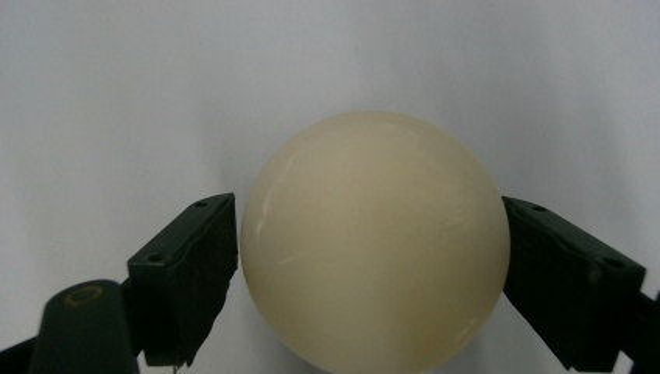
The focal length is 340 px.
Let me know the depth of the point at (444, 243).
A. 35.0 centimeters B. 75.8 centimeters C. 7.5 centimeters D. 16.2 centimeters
C
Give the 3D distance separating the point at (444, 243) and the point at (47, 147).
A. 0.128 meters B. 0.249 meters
A
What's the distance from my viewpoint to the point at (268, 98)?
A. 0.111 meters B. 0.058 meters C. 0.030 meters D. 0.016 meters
A
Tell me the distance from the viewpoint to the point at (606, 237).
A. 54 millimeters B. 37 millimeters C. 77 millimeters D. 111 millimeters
D
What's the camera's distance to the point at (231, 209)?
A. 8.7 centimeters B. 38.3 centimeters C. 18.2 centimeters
A
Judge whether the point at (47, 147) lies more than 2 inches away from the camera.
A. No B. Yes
B
